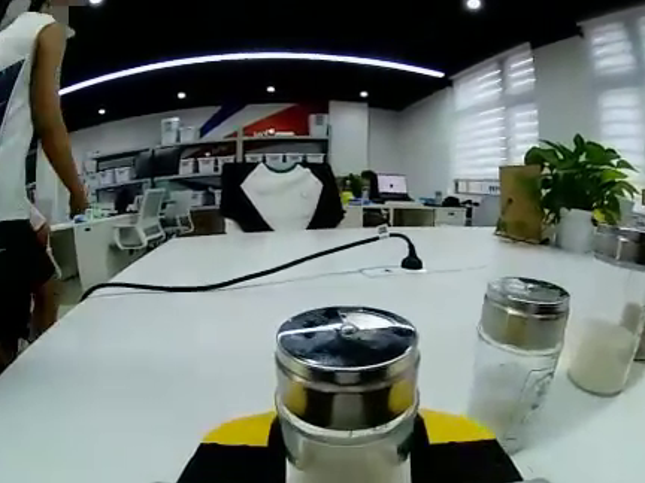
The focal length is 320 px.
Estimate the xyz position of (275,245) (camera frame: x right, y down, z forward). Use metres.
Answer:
(-0.118, 0.008, 0.782)

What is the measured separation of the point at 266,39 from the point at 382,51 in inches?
59.94

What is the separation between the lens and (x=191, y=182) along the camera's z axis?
15.525 feet

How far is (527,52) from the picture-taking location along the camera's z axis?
2338 millimetres

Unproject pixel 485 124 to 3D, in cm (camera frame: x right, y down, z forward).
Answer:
(194.1, -149.2, 326.8)

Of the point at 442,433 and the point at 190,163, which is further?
the point at 190,163

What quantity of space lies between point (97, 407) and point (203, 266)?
1.380 feet

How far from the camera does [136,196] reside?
4.662 metres

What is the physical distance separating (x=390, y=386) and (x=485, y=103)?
409.7cm

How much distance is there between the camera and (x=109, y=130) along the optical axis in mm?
4531

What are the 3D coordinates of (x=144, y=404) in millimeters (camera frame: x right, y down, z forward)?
(-124, 104, 165)

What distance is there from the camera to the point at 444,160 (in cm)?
427.8

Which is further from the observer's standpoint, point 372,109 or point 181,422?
point 372,109

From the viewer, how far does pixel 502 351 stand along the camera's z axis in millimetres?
115

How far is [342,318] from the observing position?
9.7 centimetres

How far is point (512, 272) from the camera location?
0.484 m

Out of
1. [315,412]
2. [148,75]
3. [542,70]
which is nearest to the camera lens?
[315,412]

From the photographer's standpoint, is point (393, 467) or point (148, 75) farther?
point (148, 75)

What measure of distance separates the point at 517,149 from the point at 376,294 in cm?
329.4

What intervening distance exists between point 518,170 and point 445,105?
392.8 cm

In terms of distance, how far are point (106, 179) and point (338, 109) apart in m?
4.220

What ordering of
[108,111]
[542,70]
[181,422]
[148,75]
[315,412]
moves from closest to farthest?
[315,412]
[181,422]
[542,70]
[148,75]
[108,111]

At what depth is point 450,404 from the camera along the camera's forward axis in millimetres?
166
